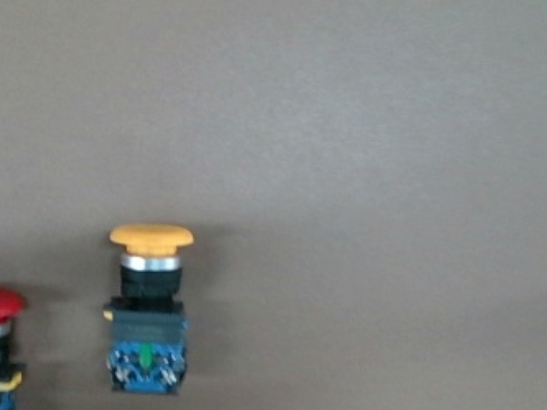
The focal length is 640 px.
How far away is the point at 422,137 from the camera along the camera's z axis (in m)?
0.327

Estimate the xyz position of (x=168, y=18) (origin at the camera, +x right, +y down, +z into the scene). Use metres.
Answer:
(-0.051, -0.089, 0.315)

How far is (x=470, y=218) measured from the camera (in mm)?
331

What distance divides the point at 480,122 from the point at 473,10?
5.4cm

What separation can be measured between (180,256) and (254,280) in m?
0.040

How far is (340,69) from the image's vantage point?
0.323 m

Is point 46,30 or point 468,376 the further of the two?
point 468,376

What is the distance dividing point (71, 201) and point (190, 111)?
0.074m

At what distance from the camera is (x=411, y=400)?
0.331 m

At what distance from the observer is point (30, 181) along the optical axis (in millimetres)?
313

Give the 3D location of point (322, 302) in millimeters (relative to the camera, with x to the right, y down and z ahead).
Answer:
(25, 50, 326)

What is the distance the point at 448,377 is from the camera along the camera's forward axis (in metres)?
0.332

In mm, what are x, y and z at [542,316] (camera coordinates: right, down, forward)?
(139, 59, 335)

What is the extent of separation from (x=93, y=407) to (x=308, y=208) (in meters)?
0.152

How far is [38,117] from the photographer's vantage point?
312mm

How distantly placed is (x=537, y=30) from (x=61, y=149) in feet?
0.790

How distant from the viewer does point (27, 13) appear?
31.0 centimetres

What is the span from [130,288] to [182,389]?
2.64 inches

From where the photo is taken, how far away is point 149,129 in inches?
12.47
